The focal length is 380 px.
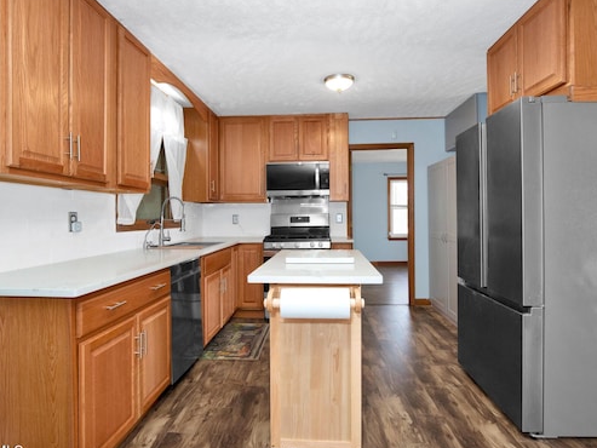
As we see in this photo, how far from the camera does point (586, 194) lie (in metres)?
1.87

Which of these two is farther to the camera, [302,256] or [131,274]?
[302,256]

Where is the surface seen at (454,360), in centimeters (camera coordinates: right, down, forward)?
(120, 105, 297)

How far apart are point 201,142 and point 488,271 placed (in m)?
3.15

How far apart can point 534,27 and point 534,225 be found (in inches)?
45.8

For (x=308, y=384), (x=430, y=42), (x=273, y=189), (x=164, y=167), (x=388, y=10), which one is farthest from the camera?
(x=273, y=189)

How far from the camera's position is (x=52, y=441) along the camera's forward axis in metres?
1.49

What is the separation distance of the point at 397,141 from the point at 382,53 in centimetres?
203

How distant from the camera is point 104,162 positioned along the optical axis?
2162mm

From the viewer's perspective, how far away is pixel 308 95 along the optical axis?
147 inches

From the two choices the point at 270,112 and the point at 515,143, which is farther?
the point at 270,112

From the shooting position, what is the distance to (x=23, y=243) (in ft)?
6.41

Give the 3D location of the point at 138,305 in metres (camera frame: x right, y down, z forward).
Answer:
(-0.82, 0.42, 1.98)

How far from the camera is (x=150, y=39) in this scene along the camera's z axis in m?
2.55

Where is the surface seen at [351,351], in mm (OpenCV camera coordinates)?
(241, 577, 1751)

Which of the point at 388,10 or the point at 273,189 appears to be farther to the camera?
the point at 273,189

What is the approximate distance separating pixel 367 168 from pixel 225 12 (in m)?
6.78

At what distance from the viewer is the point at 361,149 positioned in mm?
4783

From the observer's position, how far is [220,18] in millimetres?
2284

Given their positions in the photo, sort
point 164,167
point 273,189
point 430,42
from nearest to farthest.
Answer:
1. point 430,42
2. point 164,167
3. point 273,189

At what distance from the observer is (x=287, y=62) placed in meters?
2.93

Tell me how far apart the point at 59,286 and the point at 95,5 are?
1.54 m

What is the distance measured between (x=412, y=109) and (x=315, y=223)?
5.61ft
